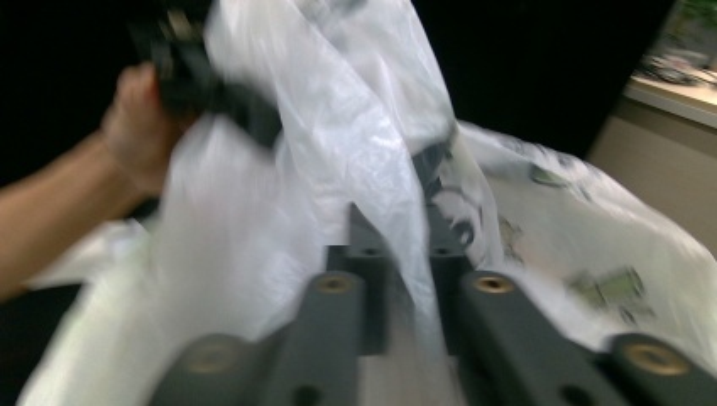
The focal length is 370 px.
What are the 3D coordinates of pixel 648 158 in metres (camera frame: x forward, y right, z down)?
(1.451, 1.156, -0.177)

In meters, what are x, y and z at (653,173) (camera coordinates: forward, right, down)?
(1.444, 1.171, -0.115)

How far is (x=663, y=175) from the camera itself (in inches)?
55.53

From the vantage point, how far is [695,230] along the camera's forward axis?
134.3 centimetres

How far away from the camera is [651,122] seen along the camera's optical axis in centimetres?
141.4

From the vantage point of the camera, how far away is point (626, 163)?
1533mm

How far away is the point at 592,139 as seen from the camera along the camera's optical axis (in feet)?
4.28

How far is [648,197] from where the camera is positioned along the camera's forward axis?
1477mm

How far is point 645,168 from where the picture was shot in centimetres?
146.7

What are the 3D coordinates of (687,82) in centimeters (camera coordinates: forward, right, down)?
(144.4, 130.2, -47.6)

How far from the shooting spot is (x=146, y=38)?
189 mm

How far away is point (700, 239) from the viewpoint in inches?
52.44
